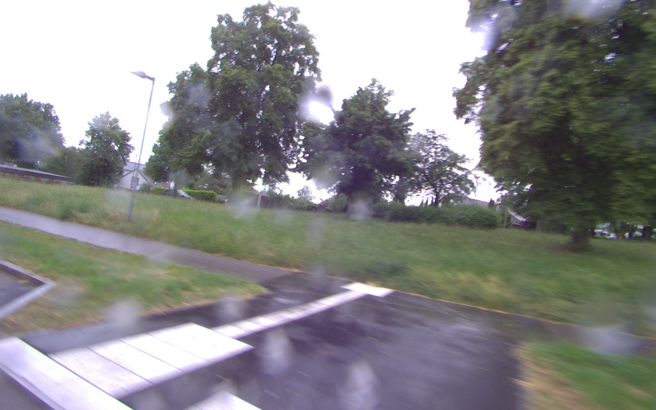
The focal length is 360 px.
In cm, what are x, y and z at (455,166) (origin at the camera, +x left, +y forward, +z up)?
(-828, 2334, 241)

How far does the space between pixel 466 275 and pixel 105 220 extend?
39.2 feet

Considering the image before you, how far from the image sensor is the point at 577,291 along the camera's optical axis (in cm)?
761

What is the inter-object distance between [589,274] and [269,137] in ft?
74.0

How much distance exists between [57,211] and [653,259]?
20.8 m

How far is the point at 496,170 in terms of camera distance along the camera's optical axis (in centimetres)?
1253

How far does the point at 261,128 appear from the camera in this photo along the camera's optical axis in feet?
85.6

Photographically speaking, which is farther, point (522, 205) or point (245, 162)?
point (245, 162)

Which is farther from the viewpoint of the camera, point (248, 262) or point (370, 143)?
point (370, 143)

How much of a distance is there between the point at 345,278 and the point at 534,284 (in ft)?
13.8

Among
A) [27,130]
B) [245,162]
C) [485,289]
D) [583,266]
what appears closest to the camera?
[485,289]

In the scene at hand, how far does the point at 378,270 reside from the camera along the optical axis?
8.49 m

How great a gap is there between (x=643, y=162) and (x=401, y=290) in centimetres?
816

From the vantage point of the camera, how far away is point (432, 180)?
23.4 m

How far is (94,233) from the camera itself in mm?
10879

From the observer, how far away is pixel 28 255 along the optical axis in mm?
6148

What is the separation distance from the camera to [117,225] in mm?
12100

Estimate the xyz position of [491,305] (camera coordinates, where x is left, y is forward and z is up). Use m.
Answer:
(-3.38, 7.35, -1.99)

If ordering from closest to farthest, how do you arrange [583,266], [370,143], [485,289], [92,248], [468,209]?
[485,289]
[92,248]
[583,266]
[370,143]
[468,209]

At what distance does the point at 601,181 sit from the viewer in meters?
12.3

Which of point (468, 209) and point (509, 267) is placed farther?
point (468, 209)

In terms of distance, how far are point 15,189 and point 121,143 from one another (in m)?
31.4

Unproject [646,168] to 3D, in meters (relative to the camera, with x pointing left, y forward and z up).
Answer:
(-9.10, 10.30, 1.00)
